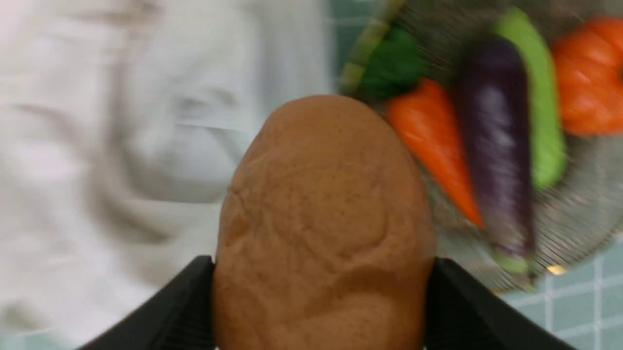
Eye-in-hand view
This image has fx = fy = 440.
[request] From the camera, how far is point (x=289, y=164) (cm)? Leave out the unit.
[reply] 10.1
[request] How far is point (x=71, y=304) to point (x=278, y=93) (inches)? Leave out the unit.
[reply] 7.2
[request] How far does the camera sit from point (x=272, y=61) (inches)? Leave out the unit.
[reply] 11.0
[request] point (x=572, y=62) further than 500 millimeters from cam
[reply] no
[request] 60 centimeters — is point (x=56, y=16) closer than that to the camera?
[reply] yes
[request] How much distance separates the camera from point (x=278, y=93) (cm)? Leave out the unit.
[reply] 28.1
